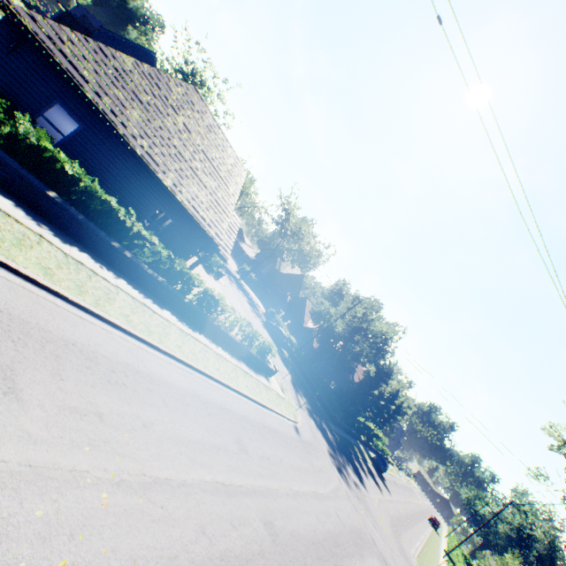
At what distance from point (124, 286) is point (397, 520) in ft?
109

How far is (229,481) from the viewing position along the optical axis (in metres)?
8.44

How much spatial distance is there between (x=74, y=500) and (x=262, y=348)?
15049 millimetres

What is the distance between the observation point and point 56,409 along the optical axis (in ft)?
17.4

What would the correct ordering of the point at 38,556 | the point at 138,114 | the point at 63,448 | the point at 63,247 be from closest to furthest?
the point at 38,556 → the point at 63,448 → the point at 63,247 → the point at 138,114

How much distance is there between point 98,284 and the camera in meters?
9.23

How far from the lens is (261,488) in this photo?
9727mm

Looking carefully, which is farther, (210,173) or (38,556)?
(210,173)

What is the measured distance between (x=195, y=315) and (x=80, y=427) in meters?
8.95

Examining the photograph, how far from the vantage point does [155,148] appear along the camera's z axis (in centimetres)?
1257

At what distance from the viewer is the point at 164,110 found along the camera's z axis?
13320mm

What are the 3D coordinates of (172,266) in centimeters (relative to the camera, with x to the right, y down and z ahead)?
(-531, -78, 1355)

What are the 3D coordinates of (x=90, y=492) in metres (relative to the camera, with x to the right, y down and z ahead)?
(-3.30, 3.59, 4.86)

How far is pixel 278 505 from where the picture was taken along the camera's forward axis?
995 centimetres

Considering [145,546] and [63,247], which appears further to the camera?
[63,247]

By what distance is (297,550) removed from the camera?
9133 mm

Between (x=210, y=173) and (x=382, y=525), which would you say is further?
(x=382, y=525)

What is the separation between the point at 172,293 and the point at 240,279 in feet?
121

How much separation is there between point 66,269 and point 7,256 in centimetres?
168

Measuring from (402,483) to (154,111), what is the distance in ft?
256

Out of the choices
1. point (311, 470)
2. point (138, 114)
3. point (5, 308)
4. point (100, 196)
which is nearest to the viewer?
point (5, 308)

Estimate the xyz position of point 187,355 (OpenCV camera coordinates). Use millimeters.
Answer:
(-3855, 2923, 11477)

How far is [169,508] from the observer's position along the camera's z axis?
19.7 feet
